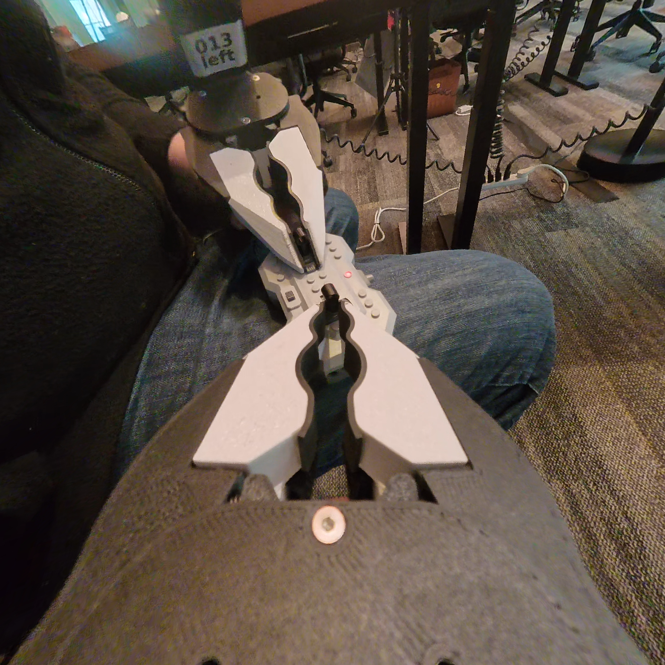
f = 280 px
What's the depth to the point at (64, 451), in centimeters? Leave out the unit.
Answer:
15.3
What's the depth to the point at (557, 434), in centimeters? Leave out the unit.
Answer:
71.2
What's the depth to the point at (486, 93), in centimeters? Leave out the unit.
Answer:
73.9
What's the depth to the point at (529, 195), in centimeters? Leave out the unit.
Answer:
133.9
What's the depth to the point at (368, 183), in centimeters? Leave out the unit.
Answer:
174.3
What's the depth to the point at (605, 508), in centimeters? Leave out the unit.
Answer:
60.8
